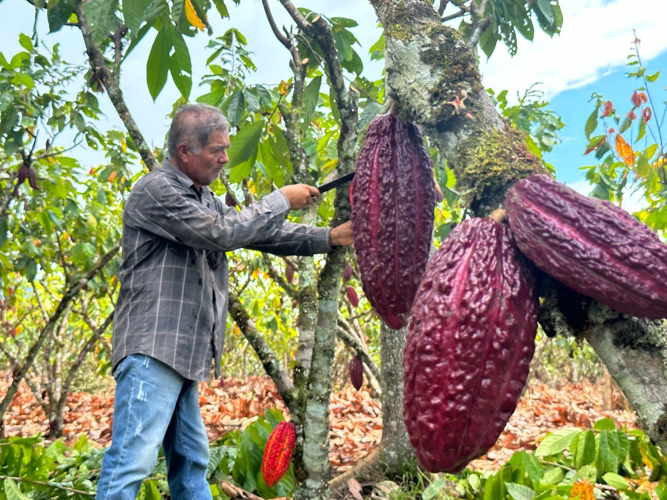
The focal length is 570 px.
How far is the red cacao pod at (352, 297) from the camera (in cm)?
352.3
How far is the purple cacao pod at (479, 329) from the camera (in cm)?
83.1
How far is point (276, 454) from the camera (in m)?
2.312
